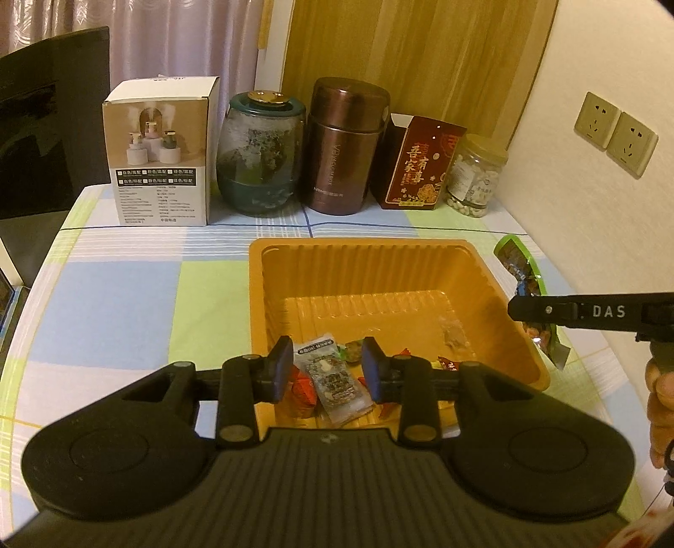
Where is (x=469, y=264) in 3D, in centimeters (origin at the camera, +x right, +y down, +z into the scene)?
(17.2, -0.3, 36.0)

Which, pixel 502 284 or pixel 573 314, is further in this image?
pixel 502 284

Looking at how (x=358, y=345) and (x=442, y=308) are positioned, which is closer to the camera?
(x=358, y=345)

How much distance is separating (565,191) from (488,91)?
0.804 feet

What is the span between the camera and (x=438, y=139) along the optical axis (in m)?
0.440

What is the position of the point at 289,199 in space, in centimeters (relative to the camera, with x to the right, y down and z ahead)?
(-6.4, -10.7, 49.0)

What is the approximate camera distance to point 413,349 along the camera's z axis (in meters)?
0.326

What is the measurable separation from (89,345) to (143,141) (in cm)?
23.4

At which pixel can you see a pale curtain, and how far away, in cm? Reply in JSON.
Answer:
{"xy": [160, 38], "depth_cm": 85.2}

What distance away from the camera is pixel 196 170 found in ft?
1.142

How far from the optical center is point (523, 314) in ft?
0.640

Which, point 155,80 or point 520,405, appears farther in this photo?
point 155,80

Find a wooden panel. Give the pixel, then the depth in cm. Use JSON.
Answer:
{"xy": [404, 55], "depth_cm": 41.5}

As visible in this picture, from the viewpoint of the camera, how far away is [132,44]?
31.66 inches

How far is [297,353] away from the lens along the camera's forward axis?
0.919 feet

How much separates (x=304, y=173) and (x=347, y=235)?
0.113 meters

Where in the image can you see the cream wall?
(611, 236)

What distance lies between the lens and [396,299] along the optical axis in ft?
1.230

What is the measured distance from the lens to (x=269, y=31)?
586 millimetres

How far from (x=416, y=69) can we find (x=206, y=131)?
1.167ft

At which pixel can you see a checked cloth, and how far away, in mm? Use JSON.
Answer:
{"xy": [126, 294], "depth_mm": 300}
